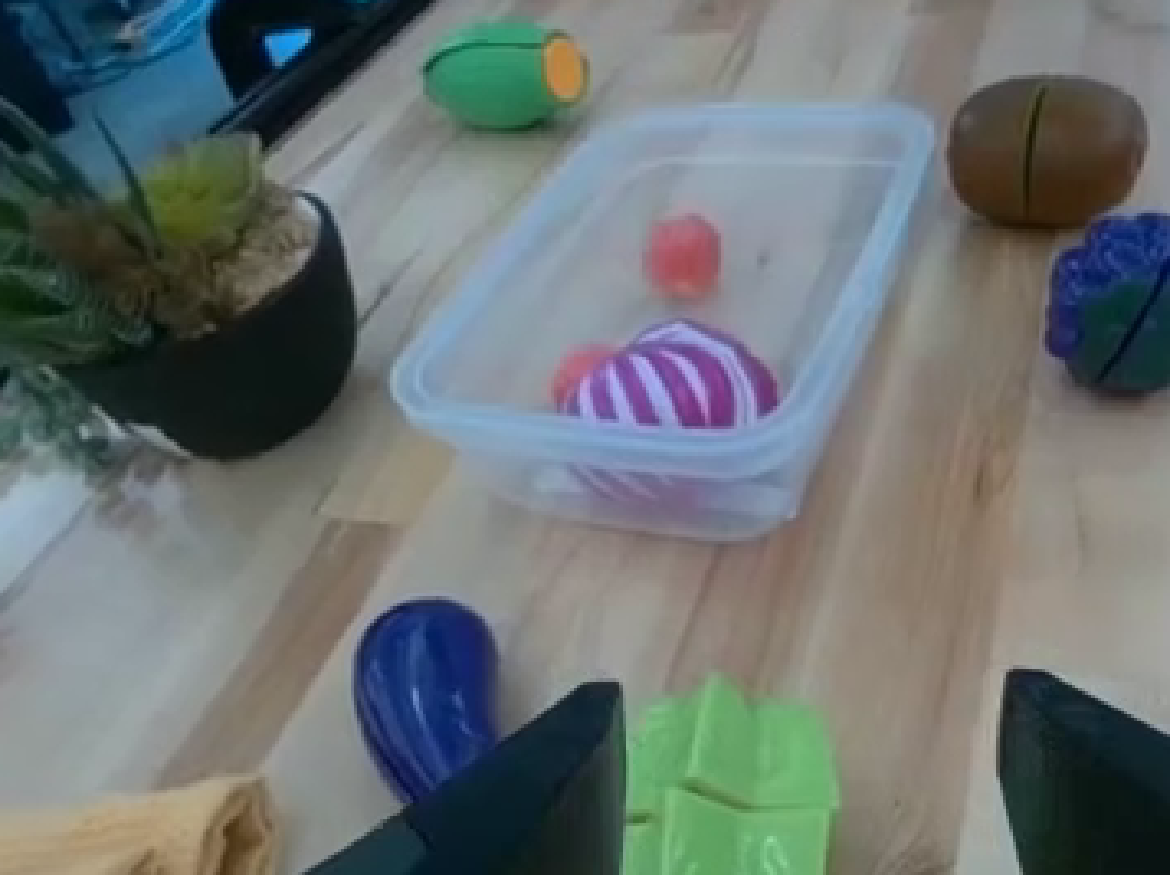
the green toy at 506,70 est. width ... 4.7cm.
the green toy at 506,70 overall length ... 8.1cm.
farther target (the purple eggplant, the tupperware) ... The tupperware.
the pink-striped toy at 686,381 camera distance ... 28.5cm.
